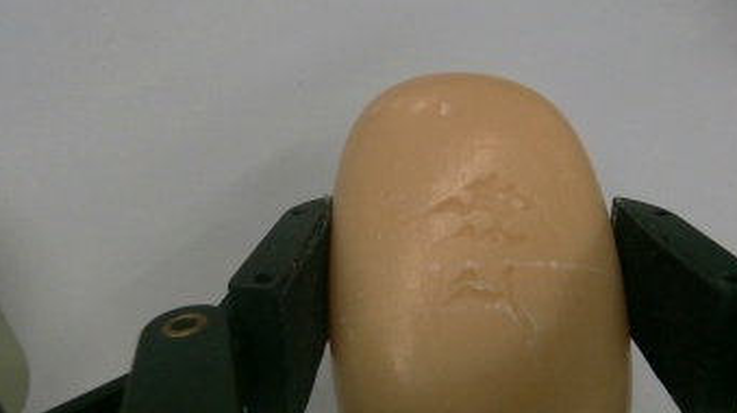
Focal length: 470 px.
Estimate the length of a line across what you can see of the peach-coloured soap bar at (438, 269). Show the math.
True size ≈ 5.3 cm
Edges: (331, 269), (618, 269)
Size in the image = 618 - 331 = 287 px
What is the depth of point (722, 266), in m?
0.071
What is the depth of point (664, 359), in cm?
7.9
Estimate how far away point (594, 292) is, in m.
0.082
